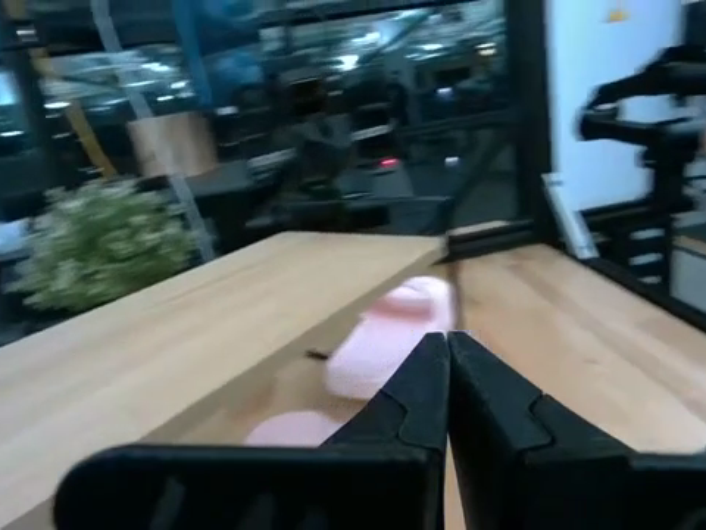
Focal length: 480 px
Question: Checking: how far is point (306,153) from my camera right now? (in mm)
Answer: about 563 mm

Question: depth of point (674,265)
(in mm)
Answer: about 793 mm

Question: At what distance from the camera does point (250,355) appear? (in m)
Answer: about 0.256 m

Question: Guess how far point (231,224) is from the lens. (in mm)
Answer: about 1067 mm

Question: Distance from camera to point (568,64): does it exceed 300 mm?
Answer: yes

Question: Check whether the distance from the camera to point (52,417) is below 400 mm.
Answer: yes

